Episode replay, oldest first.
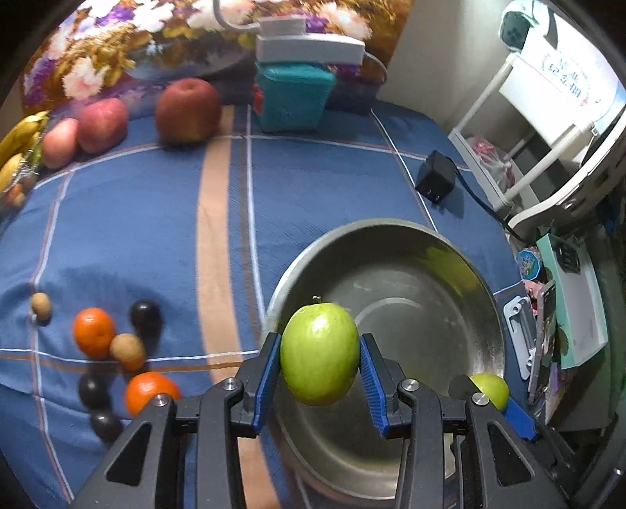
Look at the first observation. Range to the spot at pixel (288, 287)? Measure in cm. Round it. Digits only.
15
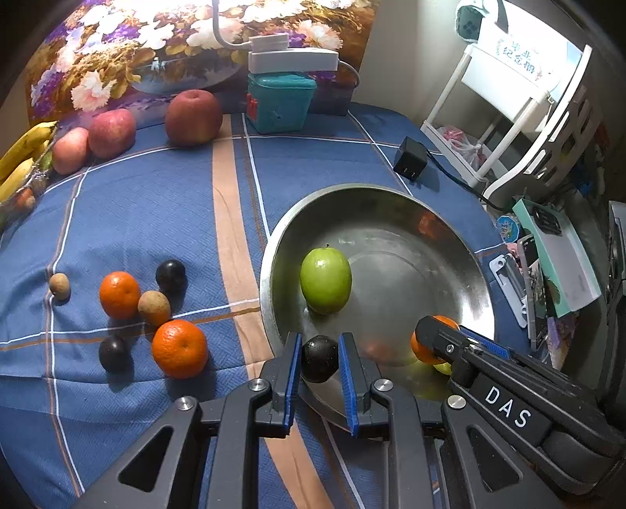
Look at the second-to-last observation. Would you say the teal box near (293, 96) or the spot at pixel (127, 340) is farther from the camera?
teal box near (293, 96)
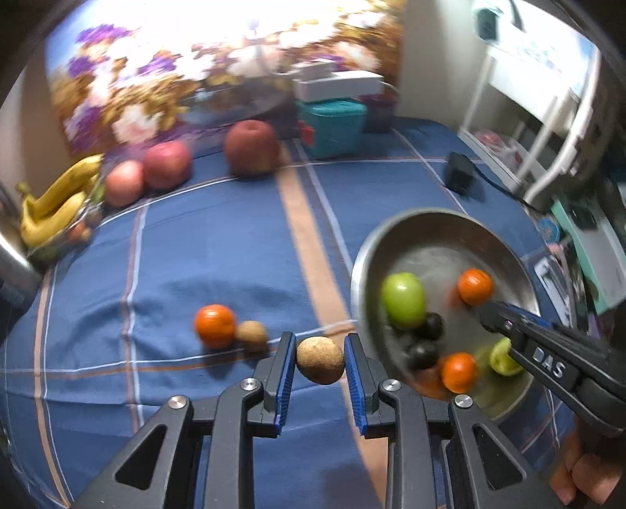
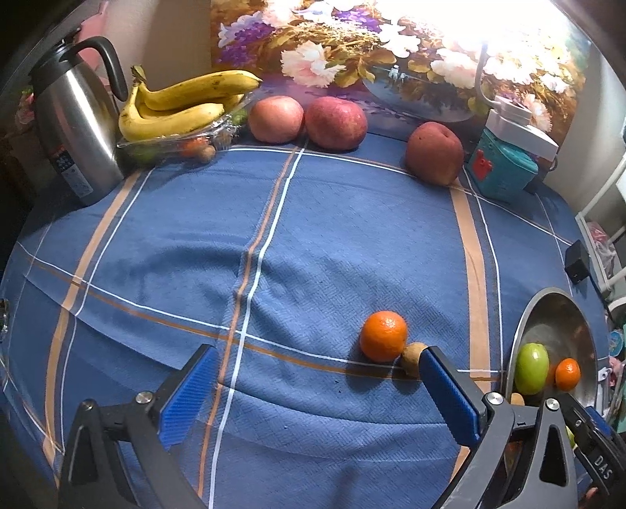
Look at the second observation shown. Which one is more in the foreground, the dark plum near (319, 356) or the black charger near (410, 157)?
dark plum
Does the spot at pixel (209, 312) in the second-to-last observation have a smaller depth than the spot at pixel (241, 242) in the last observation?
Yes.
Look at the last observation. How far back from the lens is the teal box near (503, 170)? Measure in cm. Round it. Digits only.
22
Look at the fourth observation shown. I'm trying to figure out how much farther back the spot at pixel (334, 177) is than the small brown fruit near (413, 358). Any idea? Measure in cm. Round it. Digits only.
10
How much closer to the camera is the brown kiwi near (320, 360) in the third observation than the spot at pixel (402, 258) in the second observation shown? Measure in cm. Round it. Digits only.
13
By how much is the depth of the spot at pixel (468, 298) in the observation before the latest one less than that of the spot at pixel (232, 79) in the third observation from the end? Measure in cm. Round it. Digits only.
4
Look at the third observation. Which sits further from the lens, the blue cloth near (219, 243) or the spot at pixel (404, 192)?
spot at pixel (404, 192)
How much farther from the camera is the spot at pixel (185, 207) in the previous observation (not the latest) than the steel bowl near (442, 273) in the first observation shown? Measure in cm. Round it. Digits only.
6
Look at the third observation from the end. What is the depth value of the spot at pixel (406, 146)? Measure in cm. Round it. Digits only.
29
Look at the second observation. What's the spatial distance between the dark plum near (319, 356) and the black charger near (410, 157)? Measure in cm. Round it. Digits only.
30
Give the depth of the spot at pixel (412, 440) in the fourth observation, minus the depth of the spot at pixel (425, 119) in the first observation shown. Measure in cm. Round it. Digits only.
-24
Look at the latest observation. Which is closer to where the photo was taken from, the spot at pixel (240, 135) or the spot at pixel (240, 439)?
spot at pixel (240, 439)
